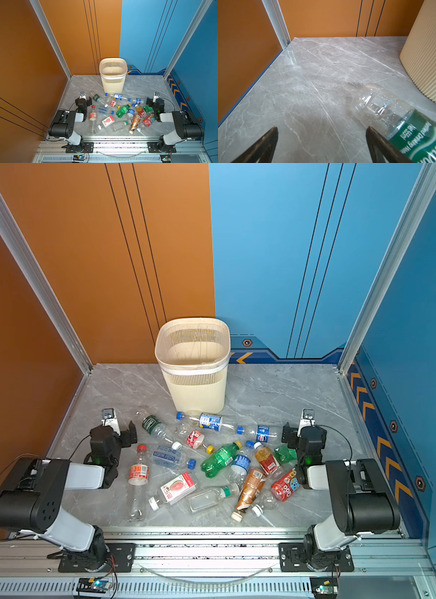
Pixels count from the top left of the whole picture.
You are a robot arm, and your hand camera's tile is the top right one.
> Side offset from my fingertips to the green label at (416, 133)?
Right 10 centimetres.
